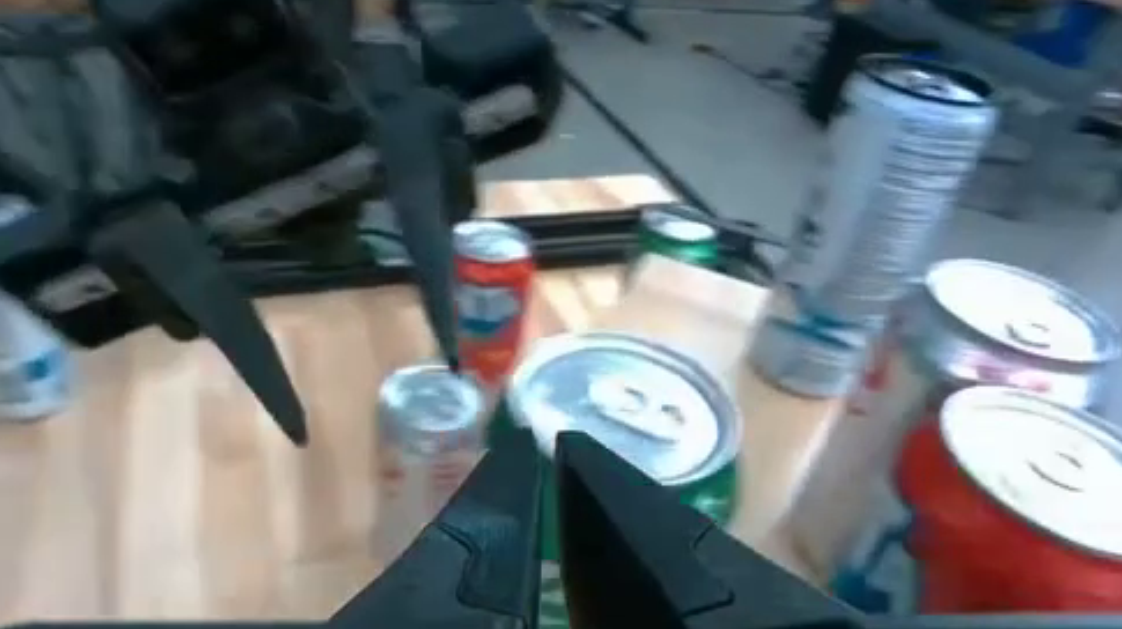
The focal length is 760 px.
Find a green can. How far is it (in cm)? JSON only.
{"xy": [676, 234], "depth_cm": 55.4}
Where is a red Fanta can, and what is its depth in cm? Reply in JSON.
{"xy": [491, 243], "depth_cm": 52.1}
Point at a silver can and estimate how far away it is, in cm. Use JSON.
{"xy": [15, 348], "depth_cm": 47.3}
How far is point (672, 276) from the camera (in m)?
0.466
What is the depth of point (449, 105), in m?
0.224
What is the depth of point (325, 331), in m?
0.621
